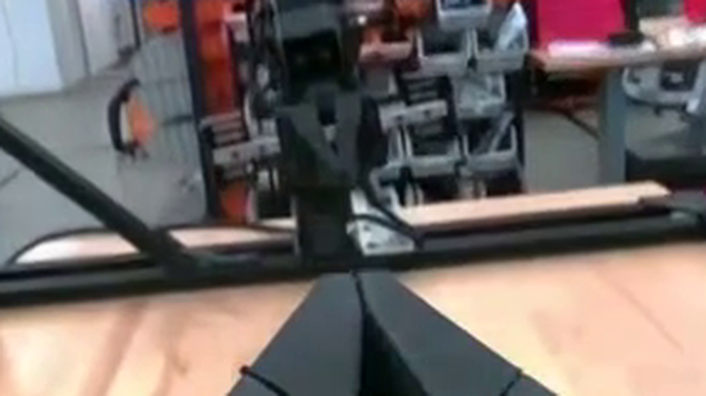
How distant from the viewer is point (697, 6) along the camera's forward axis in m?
2.595

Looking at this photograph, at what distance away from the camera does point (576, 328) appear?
0.626 meters

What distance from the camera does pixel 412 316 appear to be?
8.9cm

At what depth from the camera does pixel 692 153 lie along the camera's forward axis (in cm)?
307.5

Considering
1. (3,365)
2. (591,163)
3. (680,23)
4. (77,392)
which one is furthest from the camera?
(591,163)

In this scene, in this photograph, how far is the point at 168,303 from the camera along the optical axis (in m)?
0.716

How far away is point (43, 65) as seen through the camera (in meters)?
4.899

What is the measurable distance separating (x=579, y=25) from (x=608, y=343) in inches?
84.26

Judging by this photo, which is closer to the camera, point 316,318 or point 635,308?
point 316,318

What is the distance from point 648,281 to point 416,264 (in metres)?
0.196

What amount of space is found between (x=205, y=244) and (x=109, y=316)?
131mm

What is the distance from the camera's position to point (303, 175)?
22.21 inches

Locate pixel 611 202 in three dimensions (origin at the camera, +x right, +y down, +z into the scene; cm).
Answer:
(25.9, 0.4, 83.4)

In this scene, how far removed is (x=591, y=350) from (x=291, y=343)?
55.0 cm

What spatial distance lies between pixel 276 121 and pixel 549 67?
1.906 m

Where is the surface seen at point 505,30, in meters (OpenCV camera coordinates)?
(0.437, -0.488, 2.348)

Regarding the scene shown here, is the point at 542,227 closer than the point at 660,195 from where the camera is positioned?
Yes

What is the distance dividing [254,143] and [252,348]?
6.57 inches

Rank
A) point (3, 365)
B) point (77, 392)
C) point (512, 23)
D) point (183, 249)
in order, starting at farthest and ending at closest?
point (512, 23), point (183, 249), point (3, 365), point (77, 392)

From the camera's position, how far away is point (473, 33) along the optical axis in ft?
7.604

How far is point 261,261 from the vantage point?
29.19 inches

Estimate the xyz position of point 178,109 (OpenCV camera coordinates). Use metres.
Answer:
(-0.617, -0.311, 2.734)

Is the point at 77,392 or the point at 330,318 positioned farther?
the point at 77,392
